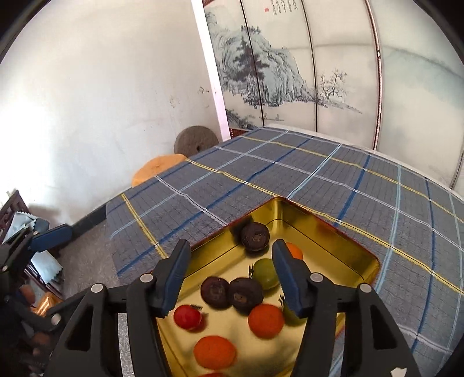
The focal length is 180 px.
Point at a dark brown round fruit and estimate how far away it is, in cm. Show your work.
Pixel: (255, 235)
Endpoints: (243, 244), (267, 229)
Apparent size = sqrt((267 - 243)^2 + (244 - 229)^2) = 28 px
Actual size ≈ 3.9 cm
Distance from the camera = focal length * actual size / apparent size = 180 * 3.9 / 28 = 25.1 cm
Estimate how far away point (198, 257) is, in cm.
21.5
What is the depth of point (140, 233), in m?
0.31
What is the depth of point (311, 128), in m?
1.08
